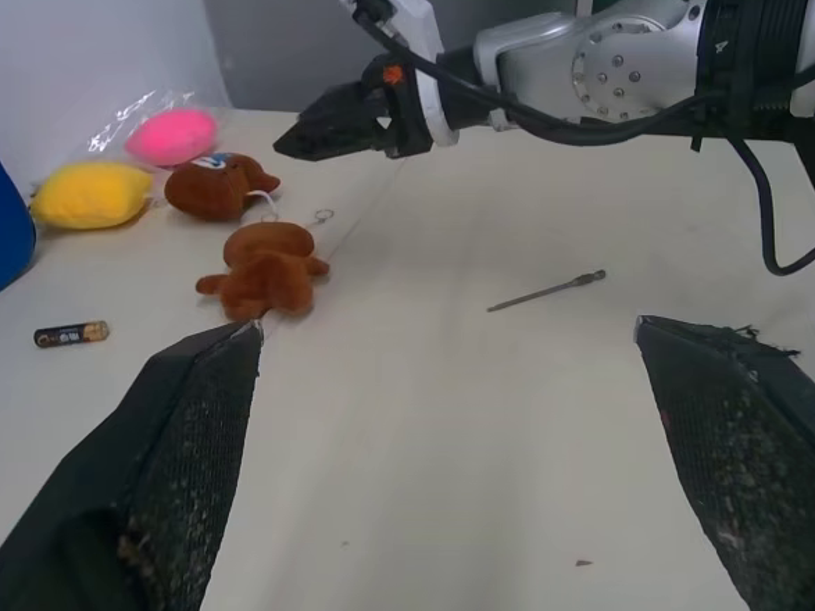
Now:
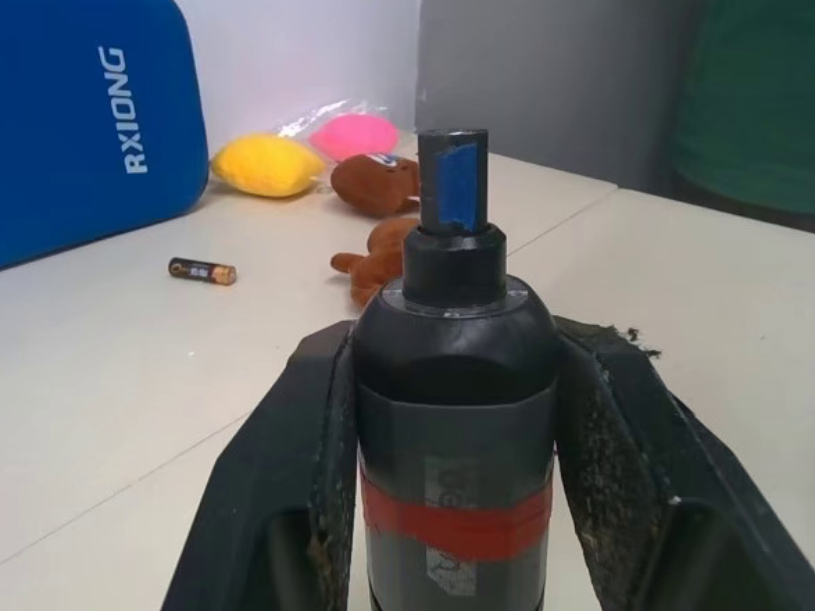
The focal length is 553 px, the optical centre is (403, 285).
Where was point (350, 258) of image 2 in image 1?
[214, 280]
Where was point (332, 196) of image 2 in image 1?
[170, 209]
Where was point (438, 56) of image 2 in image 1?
[229, 22]
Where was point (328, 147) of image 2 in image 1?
[148, 155]
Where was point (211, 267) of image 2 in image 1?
[80, 328]
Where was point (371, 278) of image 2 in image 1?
[239, 295]
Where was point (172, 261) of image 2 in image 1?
[37, 334]
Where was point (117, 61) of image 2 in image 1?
out of view
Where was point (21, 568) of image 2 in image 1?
out of view
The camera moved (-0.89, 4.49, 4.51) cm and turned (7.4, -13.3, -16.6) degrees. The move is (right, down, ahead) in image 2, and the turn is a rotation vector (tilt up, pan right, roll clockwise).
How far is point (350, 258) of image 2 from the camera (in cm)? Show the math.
Match in image 1: (214, 280)
Lens distortion: small
Without the rotation = (214, 280) rotated by (-7.4, 13.3, 16.6) degrees = (346, 316)
Parallax in y = 316 − 258 = 58 px
Pixels from centre = 316 − 285 = 31 px
Depth = (focal length × move down − pixels from centre × move ahead) / parallax = (553 × 4.49 − 31 × 4.51) / 58 = (2482.97 − 139.81) / 58 = 2343.16 / 58 = 40.4 cm
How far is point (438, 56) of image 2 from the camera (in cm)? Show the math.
Match in image 1: (229, 22)
Lens distortion: small
Without the rotation = (229, 22) rotated by (-7.4, 13.3, 16.6) degrees = (431, 93)
Parallax in y = 93 − 56 = 37 px
Pixels from centre = 93 − 285 = -192 px
Depth = (focal length × move down − pixels from centre × move ahead) / parallax = (553 × 4.49 − (-192) × 4.51) / 37 = (2482.97 − (-865.92)) / 37 = 3348.89 / 37 = 90.5 cm
